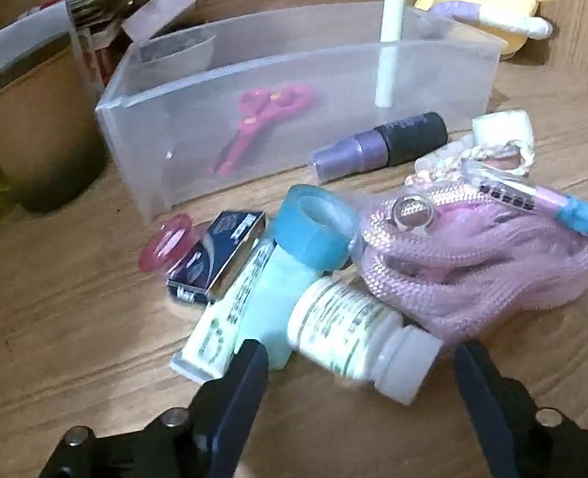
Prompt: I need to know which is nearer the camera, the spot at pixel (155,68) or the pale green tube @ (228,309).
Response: pale green tube @ (228,309)

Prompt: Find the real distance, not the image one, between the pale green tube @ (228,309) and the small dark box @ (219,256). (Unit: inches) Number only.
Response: 0.9

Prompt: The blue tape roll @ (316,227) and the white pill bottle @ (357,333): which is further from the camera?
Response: blue tape roll

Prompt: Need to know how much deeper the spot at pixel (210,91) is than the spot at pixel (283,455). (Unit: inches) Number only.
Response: 2.3

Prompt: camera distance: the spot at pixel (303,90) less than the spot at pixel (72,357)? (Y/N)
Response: N

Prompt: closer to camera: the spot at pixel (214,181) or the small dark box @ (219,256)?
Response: small dark box @ (219,256)

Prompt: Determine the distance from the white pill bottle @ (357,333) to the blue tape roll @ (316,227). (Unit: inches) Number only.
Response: 1.9

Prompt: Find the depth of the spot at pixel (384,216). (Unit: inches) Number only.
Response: 5.6

